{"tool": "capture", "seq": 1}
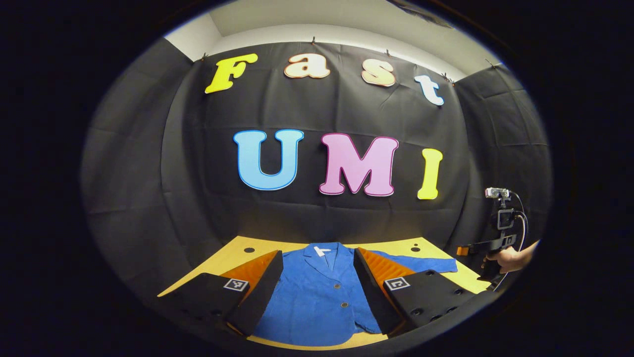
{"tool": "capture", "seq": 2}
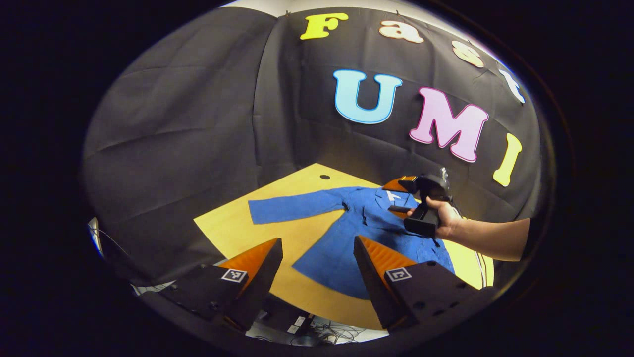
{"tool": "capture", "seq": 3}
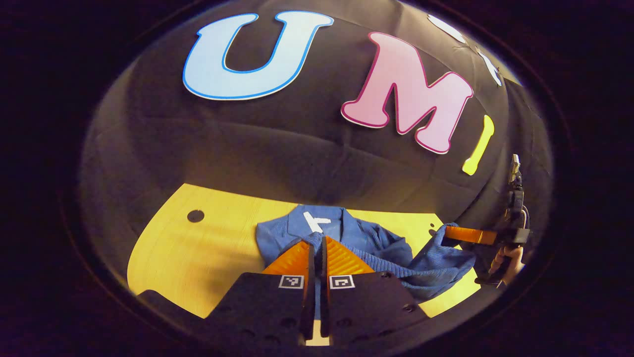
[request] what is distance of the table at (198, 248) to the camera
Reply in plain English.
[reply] 11.2 in, roughly.
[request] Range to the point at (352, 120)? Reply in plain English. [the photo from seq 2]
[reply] That's 26.7 in.
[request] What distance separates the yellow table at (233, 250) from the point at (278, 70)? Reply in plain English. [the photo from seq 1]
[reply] I get 39.1 in.
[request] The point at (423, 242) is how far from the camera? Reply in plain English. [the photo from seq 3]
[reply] Roughly 18.2 in from the viewpoint.
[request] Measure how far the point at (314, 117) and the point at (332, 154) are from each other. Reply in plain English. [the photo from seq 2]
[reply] They're about 9.9 in apart.
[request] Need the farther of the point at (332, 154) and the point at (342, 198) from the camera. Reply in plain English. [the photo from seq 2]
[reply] That would be the point at (332, 154).
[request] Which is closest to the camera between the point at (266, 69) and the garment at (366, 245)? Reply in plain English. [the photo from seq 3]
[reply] The point at (266, 69) is nearer.
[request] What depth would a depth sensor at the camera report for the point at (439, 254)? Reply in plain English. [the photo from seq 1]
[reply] 19.7 in from the camera.
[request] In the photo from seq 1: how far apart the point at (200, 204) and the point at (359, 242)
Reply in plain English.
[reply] Best guess: 35.8 in.
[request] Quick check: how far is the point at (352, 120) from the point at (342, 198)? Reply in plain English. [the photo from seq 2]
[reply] It's about 16.8 in.
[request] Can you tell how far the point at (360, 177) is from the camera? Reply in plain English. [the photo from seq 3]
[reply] That's 18.0 in.
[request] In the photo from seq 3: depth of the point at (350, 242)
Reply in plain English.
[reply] The camera is 15.9 in from the point at (350, 242).
